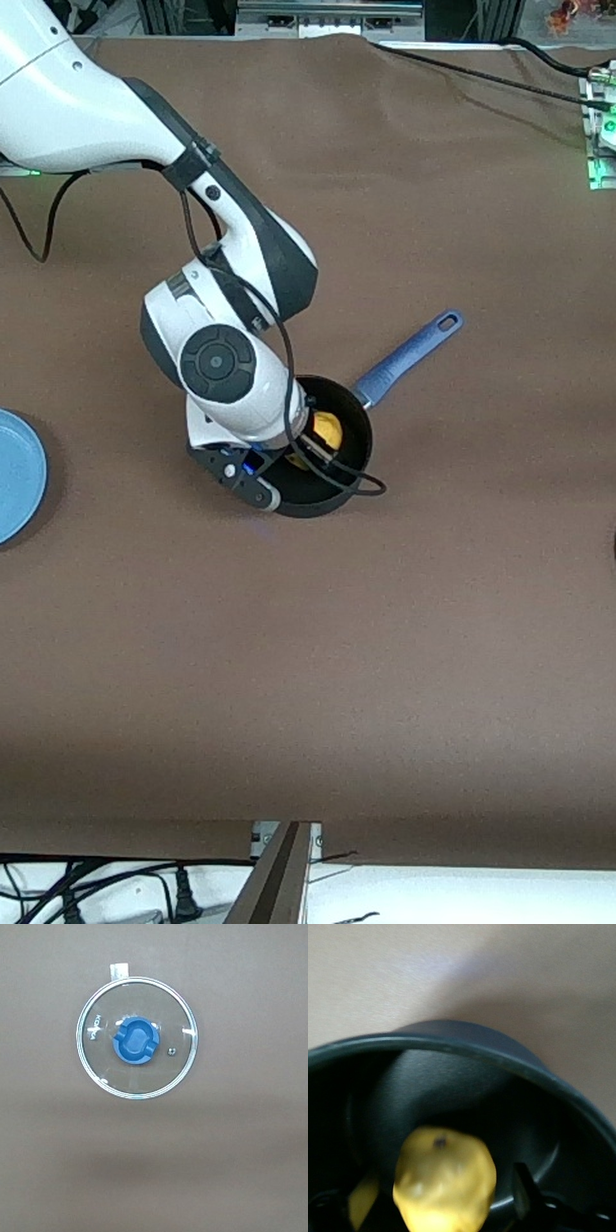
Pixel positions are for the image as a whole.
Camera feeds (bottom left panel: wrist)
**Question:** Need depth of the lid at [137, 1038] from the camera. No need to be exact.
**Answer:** 52 cm.

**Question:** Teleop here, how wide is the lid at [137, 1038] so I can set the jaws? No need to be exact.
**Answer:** 17 cm.

